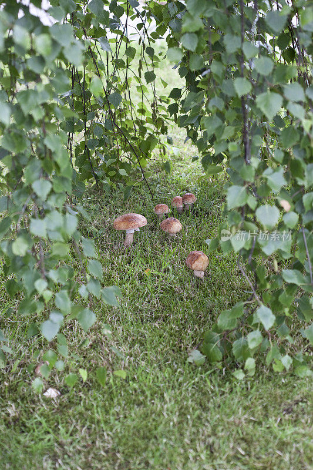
Q: How much farther into the scene does the mushroom near column 129, row 225 lie than the green leaf near column 269, row 103? Round it.
A: By about 0.7 m.
Q: Can you see whether the surface at column 222, row 403 or the surface at column 53, row 228 is farther from the camera?
A: The surface at column 222, row 403, by depth.
Q: Is the surface at column 141, row 361 or the surface at column 135, row 252 the nearer one?
A: I'd say the surface at column 141, row 361.
Q: Now find how far the mushroom near column 129, row 225 is from the green leaf near column 269, row 103. Round it.
A: Straight line: 0.8 m.
